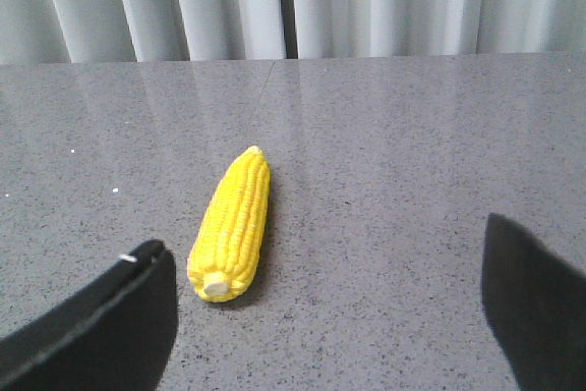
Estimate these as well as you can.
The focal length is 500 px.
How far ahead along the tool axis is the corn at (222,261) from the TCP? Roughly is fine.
approximately 20 cm
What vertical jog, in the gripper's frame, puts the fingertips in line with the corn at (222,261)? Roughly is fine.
13 cm down
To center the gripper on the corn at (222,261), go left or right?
left
